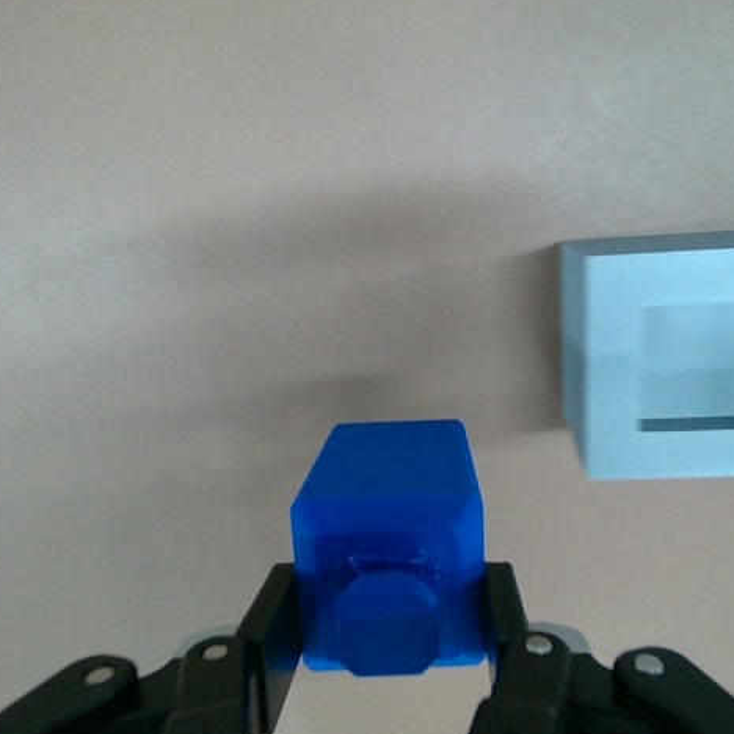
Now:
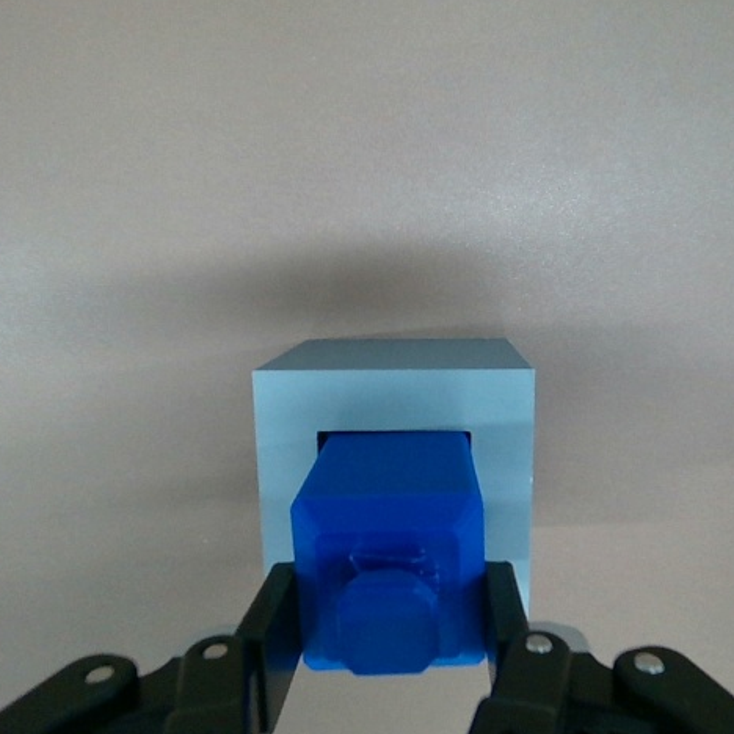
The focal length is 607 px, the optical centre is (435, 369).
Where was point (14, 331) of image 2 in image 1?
[299, 219]
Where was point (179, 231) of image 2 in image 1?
[452, 114]
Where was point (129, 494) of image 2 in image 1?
[400, 365]
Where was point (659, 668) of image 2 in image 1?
on the gripper
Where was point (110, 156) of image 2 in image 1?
[389, 45]
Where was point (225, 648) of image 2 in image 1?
on the gripper
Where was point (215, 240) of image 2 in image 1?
[486, 121]
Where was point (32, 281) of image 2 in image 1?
[316, 170]
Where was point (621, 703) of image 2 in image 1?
on the gripper
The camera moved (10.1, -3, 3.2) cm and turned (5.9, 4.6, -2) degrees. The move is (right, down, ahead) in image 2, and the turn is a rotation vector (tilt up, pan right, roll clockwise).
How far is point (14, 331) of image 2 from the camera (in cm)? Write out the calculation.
In image 1: (299, 219)
Lens distortion: small
Corrected for the turn = (299, 219) rotated by (-5.9, -4.6, 2) degrees = (254, 276)
Disparity in x = 254 - 14 = 240 px
Pixels from centre = 254 - 435 = -181 px
Depth = (focal length × move right - pixels from centre × move ahead) / disparity = (607 × 10.1 - (-181) × 3.2) / 240 = (6130.7 - (-579.2)) / 240 = 6709.9 / 240 = 28.0 cm
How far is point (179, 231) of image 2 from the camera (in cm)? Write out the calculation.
In image 1: (452, 114)
Lens distortion: small
Corrected for the turn = (452, 114) rotated by (-5.9, -4.6, 2) degrees = (411, 185)
Disparity in x = 411 - 179 = 232 px
Pixels from centre = 411 - 435 = -24 px
Depth = (focal length × move right - pixels from centre × move ahead) / disparity = (607 × 10.1 - (-24) × 3.2) / 232 = (6130.7 - (-76.8)) / 232 = 6207.5 / 232 = 26.8 cm
